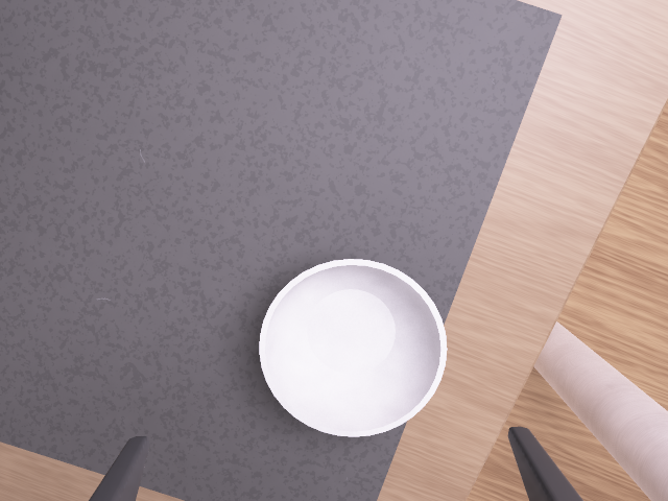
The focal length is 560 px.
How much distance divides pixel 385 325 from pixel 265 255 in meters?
0.08

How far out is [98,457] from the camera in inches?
13.02

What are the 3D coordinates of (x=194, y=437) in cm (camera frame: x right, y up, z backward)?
(-8.2, -11.0, -32.8)

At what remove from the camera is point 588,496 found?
3.851ft

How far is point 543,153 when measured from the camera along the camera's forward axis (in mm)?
296

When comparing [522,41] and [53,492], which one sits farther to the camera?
[53,492]

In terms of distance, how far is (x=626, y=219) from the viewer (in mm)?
1069

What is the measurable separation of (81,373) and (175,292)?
76 mm

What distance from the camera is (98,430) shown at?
1.074ft

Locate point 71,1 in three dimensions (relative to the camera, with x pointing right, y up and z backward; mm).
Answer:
(-135, 128, -283)

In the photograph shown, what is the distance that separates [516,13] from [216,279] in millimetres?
207

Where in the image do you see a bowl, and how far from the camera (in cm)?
[353,348], 31.2 cm

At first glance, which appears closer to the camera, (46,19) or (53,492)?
(46,19)

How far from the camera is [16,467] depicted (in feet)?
1.09

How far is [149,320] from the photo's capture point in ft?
1.03

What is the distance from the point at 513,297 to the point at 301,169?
0.13 metres

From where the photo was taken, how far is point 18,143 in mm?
297
